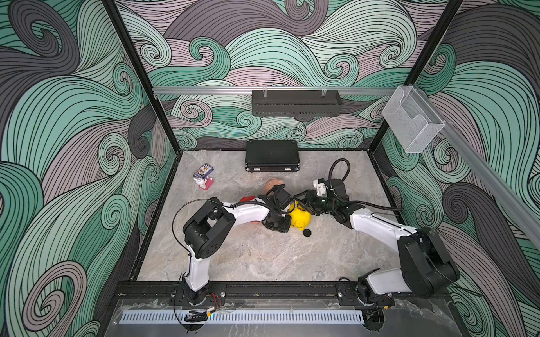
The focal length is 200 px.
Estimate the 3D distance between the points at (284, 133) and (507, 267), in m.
0.97
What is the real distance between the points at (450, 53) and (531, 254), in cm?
67.9
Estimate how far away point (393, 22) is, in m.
0.77
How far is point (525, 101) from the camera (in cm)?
53.7
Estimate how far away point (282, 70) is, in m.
0.92
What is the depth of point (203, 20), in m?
0.78
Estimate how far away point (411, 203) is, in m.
0.95
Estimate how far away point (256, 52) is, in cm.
86.3
